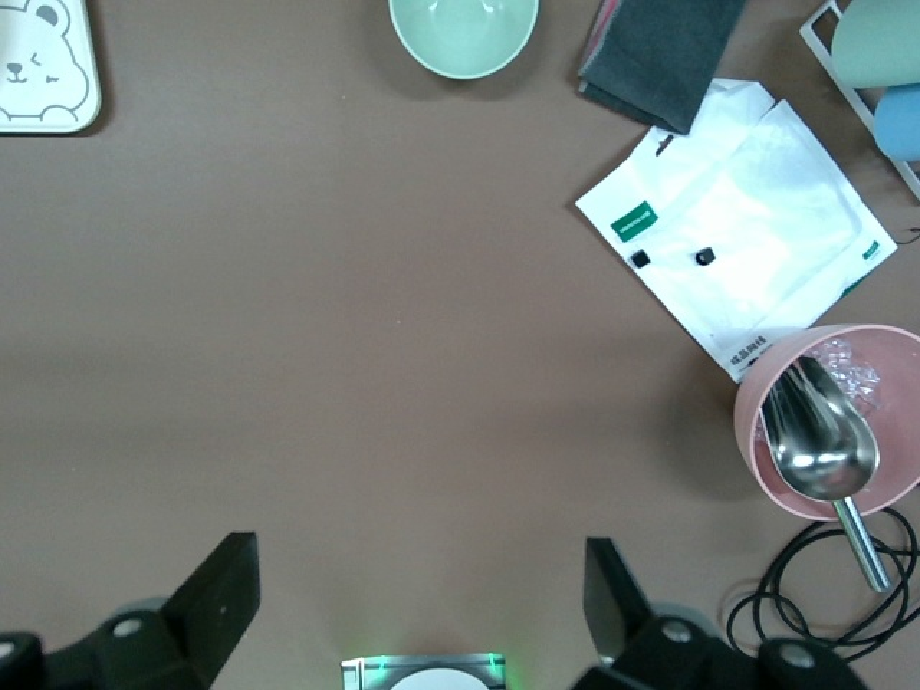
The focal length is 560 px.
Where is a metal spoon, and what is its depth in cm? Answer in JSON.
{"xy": [822, 442], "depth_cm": 55.2}
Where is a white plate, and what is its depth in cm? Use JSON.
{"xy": [49, 82], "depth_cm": 48.2}
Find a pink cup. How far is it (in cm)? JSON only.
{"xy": [886, 348], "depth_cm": 53.8}
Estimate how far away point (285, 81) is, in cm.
49.5
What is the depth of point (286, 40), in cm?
48.7
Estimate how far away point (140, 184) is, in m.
0.510
